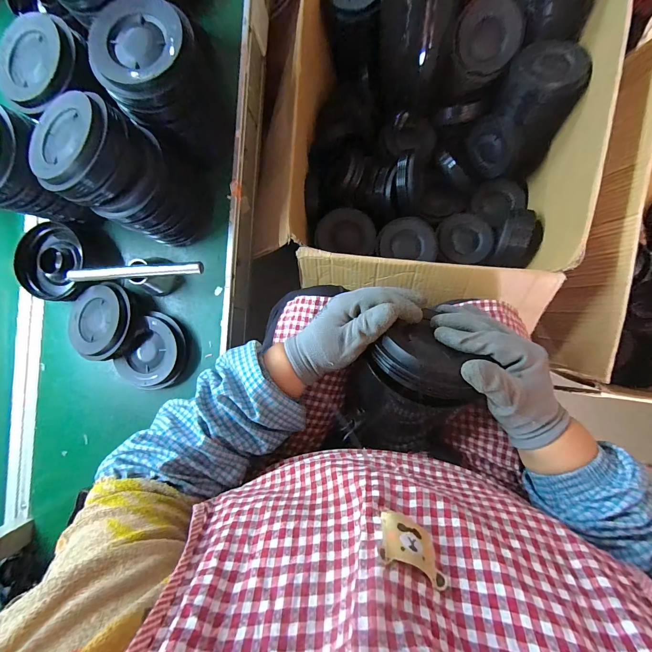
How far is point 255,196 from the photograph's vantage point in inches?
26.03

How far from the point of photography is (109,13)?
0.366 metres

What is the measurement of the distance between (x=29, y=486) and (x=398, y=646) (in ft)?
2.244

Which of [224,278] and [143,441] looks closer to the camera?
[143,441]

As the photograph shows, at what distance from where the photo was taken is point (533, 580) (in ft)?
0.617

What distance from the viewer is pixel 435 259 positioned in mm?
625

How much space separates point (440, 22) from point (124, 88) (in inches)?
20.18

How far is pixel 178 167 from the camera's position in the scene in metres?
0.441

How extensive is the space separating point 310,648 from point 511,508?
0.556 feet

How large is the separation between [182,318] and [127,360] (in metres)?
0.104

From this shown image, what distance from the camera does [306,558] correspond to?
7.98 inches

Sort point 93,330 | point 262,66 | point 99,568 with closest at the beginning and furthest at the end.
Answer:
point 99,568, point 93,330, point 262,66

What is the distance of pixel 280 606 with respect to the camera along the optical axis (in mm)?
179

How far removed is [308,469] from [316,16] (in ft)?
2.476

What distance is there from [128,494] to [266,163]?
674mm

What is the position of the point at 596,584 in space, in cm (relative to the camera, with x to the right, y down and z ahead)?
(16.3, 15.6, 19.0)

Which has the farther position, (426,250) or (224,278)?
(426,250)

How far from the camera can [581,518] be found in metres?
0.271

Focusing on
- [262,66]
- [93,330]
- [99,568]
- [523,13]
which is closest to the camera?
[99,568]

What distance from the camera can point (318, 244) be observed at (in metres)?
0.629

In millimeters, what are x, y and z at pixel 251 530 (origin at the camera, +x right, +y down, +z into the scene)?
(-53, 147, 226)

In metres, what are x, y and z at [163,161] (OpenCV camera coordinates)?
(-0.214, -0.216, 0.413)

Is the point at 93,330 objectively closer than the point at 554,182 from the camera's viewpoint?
Yes
